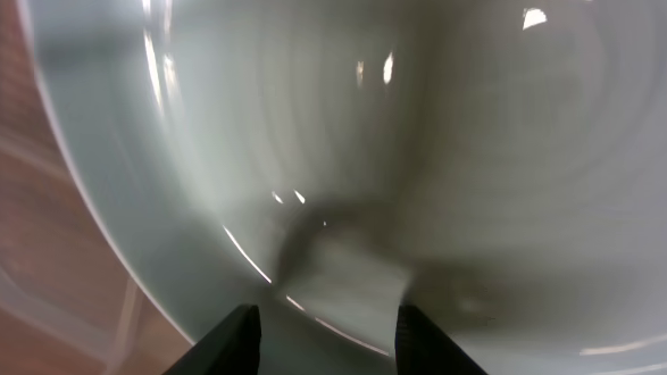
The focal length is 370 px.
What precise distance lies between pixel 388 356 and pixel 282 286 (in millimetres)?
36

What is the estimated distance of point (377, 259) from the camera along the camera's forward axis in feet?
0.320

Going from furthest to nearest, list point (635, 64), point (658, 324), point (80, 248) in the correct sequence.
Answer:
point (80, 248), point (658, 324), point (635, 64)

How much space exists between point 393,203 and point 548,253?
0.040m

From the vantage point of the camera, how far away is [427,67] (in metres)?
0.081

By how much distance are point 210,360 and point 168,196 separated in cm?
4.9

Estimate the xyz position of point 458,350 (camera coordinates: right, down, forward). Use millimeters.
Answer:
(23, 30, 68)

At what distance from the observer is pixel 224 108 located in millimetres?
89

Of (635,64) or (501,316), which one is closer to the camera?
(635,64)

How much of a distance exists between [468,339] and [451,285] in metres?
0.018

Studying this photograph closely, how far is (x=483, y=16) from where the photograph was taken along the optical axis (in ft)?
0.255

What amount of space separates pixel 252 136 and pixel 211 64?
0.019 meters

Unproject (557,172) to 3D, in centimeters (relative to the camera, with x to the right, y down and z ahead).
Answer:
(5.0, -0.3, 8.4)

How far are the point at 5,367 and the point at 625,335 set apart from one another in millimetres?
251

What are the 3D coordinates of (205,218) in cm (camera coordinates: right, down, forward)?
(-3.5, 0.8, 9.8)

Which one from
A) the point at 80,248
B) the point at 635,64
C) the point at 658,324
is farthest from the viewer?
the point at 80,248

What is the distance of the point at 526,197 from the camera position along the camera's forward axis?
0.087m

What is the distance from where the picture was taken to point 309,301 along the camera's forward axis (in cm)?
10.3

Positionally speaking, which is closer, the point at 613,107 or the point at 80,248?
the point at 613,107

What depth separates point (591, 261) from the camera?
91 millimetres

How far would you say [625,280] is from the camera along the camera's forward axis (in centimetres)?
9.2

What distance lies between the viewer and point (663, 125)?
0.078m

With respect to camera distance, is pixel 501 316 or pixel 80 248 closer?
pixel 501 316
